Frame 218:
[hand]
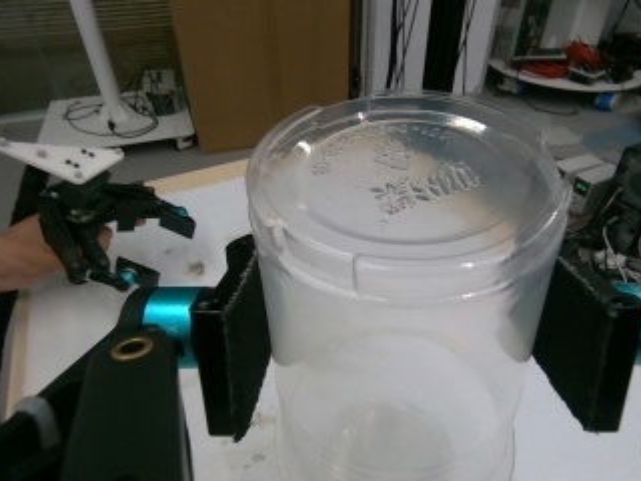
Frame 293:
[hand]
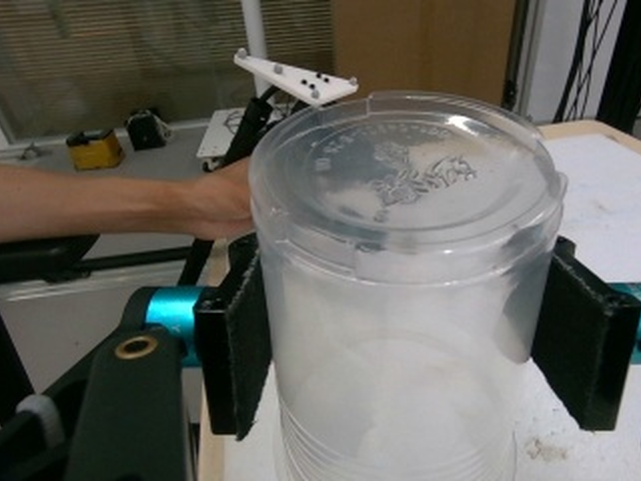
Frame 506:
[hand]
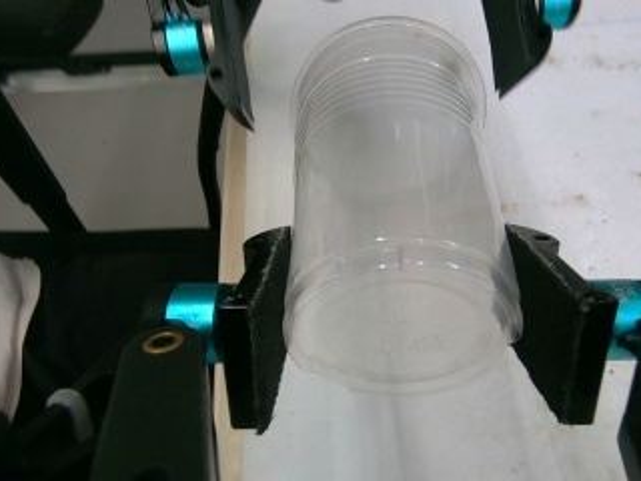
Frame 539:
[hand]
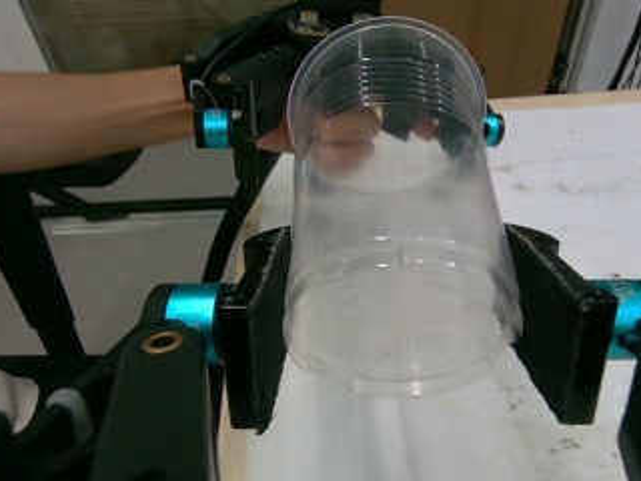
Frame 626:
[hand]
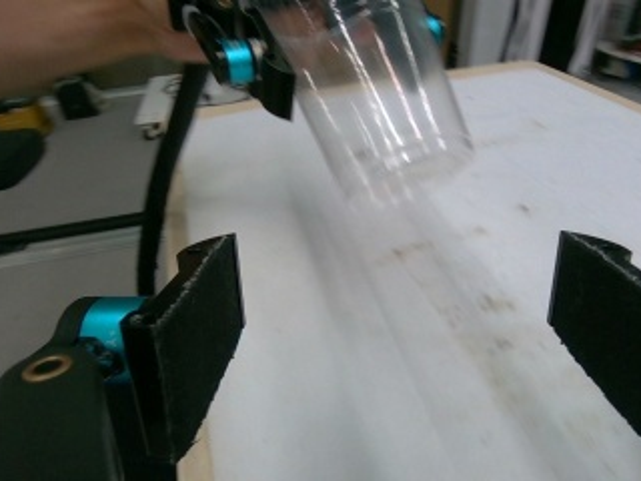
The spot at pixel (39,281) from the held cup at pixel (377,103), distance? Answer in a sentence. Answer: The direct distance between the spot at pixel (39,281) and the held cup at pixel (377,103) works out to 56.8 inches.
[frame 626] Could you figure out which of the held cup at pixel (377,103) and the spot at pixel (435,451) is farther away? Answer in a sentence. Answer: Of the held cup at pixel (377,103) and the spot at pixel (435,451), the more distant from the viewpoint is the spot at pixel (435,451).
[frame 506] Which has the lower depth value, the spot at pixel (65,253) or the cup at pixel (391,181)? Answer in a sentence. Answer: Looking at the spot at pixel (65,253) and the cup at pixel (391,181), what sits nearer the lens is the cup at pixel (391,181).
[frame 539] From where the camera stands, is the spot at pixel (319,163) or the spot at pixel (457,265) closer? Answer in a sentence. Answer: Comparing the spot at pixel (319,163) and the spot at pixel (457,265), the smaller distance from the camera belongs to the spot at pixel (457,265).
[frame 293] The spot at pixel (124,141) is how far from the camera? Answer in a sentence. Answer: The camera's distance to the spot at pixel (124,141) comes out to 100.9 inches.
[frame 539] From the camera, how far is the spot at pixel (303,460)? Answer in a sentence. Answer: Judging by eye, the spot at pixel (303,460) is 8.5 inches from the camera.
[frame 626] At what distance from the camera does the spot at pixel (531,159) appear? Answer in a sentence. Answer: The estimated depth of the spot at pixel (531,159) from the camera is 15.8 inches.
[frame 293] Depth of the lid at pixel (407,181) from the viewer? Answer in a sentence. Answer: Measured from the camera, the lid at pixel (407,181) is 3.1 inches away.
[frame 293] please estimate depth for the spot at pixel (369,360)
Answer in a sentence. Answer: Along the camera's viewing axis, the spot at pixel (369,360) is 2.9 inches out.
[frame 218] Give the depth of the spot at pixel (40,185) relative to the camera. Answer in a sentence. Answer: The distance between the lens and the spot at pixel (40,185) is 17.5 inches.
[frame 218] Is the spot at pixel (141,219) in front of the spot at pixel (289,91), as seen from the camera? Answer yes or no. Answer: Yes
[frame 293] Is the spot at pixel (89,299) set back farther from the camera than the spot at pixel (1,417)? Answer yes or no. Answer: Yes
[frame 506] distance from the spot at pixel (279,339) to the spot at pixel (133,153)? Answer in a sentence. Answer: A straight line from the spot at pixel (279,339) to the spot at pixel (133,153) would be 50.3 inches long.
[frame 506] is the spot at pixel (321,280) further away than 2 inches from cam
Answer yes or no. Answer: Yes
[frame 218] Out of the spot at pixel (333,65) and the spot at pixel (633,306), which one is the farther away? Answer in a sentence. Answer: Comparing the spot at pixel (333,65) with the spot at pixel (633,306), the object at greater depth is the spot at pixel (333,65).
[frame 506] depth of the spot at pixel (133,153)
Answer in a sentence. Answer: In camera coordinates, the spot at pixel (133,153) has a depth of 48.6 inches.
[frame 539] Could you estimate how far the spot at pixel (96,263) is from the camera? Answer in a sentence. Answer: The spot at pixel (96,263) has a depth from the camera of 54.5 inches.
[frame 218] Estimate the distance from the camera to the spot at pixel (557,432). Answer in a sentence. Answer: The spot at pixel (557,432) appears at a camera distance of 13.3 inches.
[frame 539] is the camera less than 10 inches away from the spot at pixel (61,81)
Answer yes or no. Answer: No
